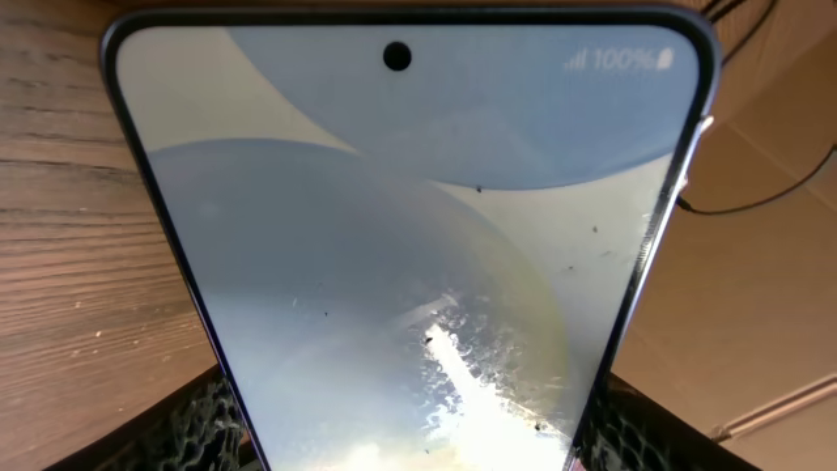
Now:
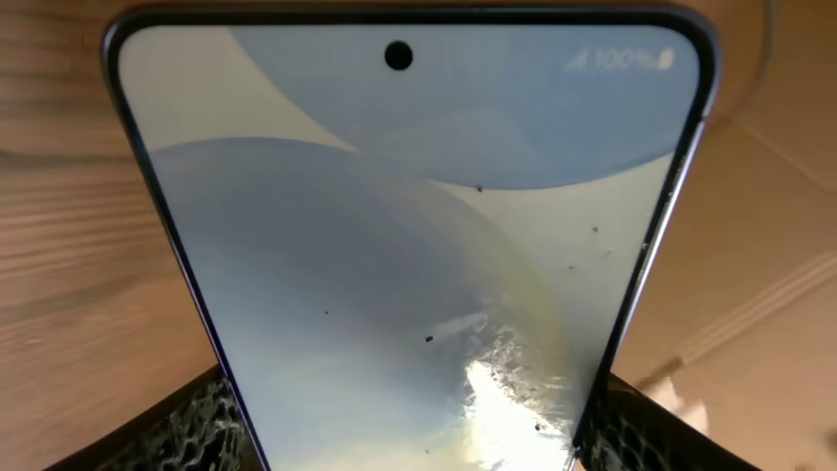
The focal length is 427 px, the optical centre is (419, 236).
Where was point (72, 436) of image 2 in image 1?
hidden
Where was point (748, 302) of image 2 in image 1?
[812, 384]
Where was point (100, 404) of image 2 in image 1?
hidden
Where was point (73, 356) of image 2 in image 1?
[167, 358]
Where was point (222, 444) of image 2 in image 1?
on the gripper
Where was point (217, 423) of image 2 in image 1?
on the gripper
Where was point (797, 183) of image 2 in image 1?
out of view
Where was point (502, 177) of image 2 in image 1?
moved
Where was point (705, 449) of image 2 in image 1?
on the gripper
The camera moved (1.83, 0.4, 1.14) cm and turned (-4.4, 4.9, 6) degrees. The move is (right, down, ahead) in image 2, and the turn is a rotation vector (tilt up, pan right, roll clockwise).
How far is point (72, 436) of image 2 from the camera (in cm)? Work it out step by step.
Same point in image 1: hidden, so can't triangulate
Estimated depth ~ 22.5 cm
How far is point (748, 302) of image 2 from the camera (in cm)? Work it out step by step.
Same point in image 1: (812, 384)
Lens distortion: small
Without the rotation = (812, 384) rotated by (4.4, -4.9, -6) degrees = (753, 303)
Disparity in x = 753 - 748 = 5 px, too small to triangulate
Estimated depth ~ 77.9 cm
